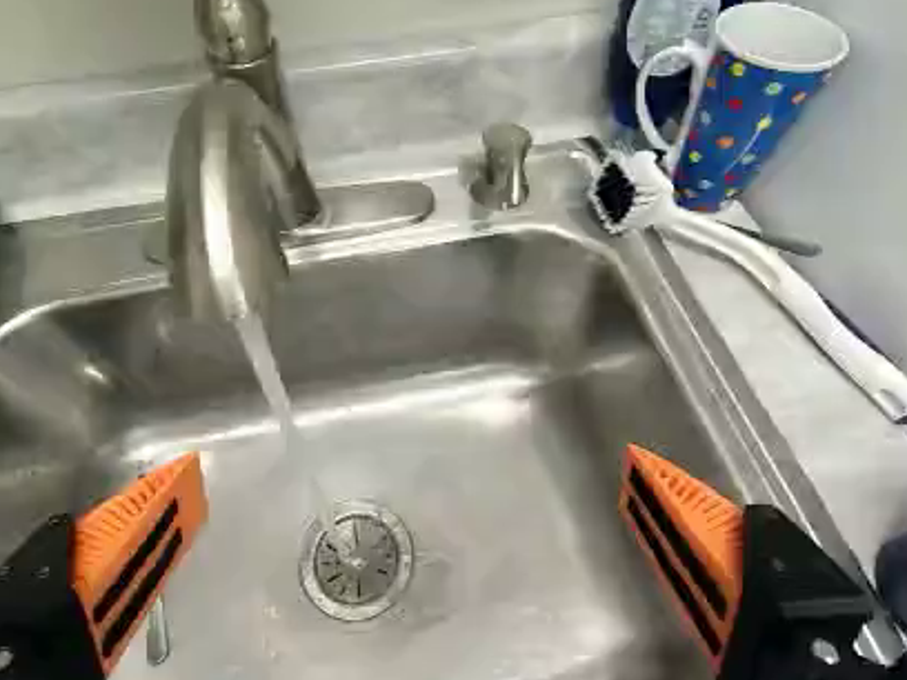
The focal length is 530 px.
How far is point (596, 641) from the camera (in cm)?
47.3
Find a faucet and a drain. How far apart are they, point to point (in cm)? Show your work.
Faucet: at (218, 210), depth ≈ 21.6 cm
Drain: at (356, 565), depth ≈ 52.8 cm
Difference in the image plane ≈ 28.0 cm
Depth difference = 52.8 - 21.6 = 31.2 cm
Total distance = √(difference in the image plane² + depth difference²) = √(28.0² + 31.2²) = 41.9 cm
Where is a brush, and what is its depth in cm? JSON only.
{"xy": [830, 336], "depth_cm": 38.1}
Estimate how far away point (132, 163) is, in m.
0.479
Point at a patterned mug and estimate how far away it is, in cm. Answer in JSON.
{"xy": [750, 118], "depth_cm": 38.5}
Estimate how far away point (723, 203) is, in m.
0.461
